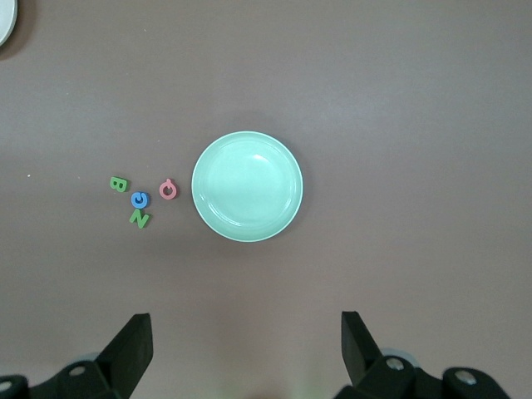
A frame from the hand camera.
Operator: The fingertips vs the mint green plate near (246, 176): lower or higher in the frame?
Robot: lower
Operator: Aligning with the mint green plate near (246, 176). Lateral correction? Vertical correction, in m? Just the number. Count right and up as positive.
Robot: (-0.02, 0.05)
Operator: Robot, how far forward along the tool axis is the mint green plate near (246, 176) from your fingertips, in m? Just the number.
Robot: 0.44
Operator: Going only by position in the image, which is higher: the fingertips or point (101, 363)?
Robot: the fingertips
